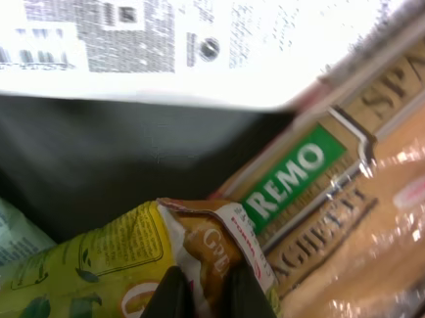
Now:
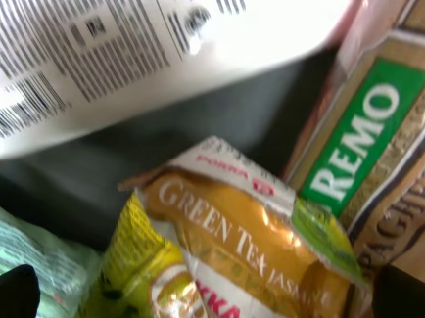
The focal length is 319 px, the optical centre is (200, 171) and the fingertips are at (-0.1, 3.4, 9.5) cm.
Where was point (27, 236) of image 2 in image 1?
out of view
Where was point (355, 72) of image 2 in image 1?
[300, 129]
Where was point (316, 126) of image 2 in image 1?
[260, 158]
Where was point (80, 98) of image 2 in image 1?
[85, 65]
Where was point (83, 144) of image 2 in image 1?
[51, 106]
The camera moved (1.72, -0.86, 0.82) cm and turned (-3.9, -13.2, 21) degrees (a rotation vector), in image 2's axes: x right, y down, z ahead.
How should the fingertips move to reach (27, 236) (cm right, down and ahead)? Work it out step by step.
Same point in image 1: out of view, so can't triangulate
Depth ≈ 13.1 cm
Right of the camera = (x - centre x) * depth / focal length = (27 - 200) * 13.1 / 319 = -7.1 cm
Down from the camera = (y - centre y) * depth / focal length = (236 - 171) * 13.1 / 319 = 2.7 cm
Offset = (right, down, depth) - fingertips = (-7.1, 2.7, 13.1) - (-0.1, 3.4, 9.5) = (-7.0, -0.7, 3.6) cm
Between the fingers? no
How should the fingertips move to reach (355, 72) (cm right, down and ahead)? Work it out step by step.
Same point in image 1: (300, 129)
Lens distortion: small
Corrected for the turn = (300, 129) rotated by (3.9, 13.2, -21) degrees = (360, 50)
Parallax in y = 50 - 72 = -22 px
Pixels from centre = 50 - 171 = -121 px
Depth = (focal length * move down - pixels from centre * move ahead) / parallax = (319 * (-0.86) - (-121) * 0.82) / (-22) = (-274.34 - (-99.22)) / (-22) = -175.12 / (-22) = 8.0 cm
Right of the camera = (x - centre x) * depth / focal length = (355 - 200) * 8.0 / 319 = 3.9 cm
Down from the camera = (y - centre y) * depth / focal length = (72 - 171) * 8.0 / 319 = -2.5 cm
Offset = (right, down, depth) - fingertips = (3.9, -2.5, 8.0) - (-0.1, 3.4, 9.5) = (4.0, -5.9, -1.5) cm
Between the fingers? no
